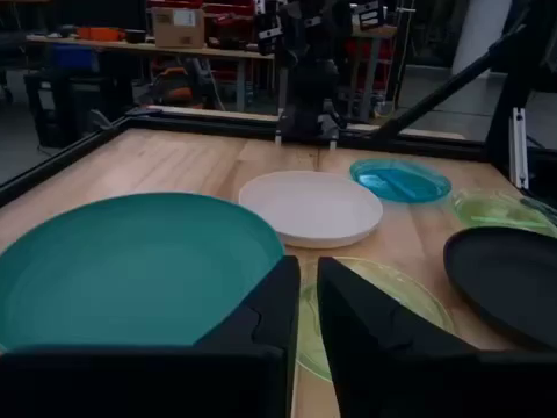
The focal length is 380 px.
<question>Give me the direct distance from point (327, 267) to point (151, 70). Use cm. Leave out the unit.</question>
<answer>378.3</answer>
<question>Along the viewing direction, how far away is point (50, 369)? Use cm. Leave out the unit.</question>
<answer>3.4</answer>
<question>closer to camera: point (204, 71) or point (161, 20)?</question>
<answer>point (161, 20)</answer>
